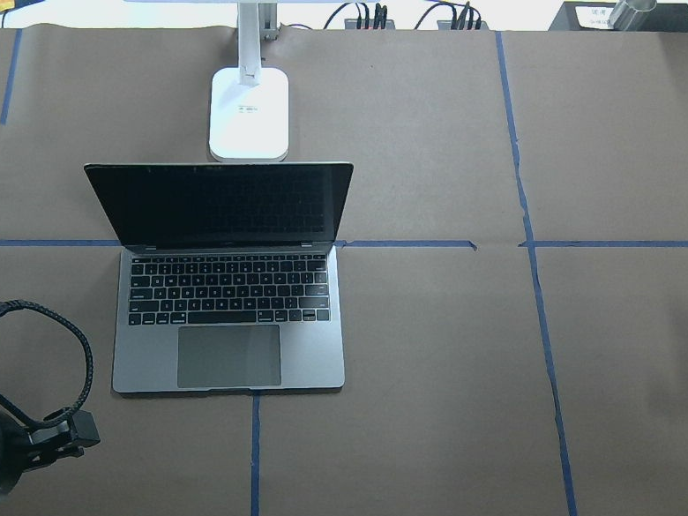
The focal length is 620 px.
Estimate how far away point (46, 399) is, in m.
0.82
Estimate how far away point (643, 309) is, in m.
0.86
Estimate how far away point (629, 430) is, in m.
0.80
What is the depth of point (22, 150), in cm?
94.6
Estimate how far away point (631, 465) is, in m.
0.79
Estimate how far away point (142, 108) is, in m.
0.98
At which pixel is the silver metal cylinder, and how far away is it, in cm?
(624, 12), 107.6 cm
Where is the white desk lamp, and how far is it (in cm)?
(249, 102), 96.0 cm
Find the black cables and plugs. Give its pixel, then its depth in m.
(464, 18), 1.135 m
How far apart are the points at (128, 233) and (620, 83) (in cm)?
82.6
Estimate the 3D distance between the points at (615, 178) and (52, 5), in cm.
105.7
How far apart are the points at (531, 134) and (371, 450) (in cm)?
56.8
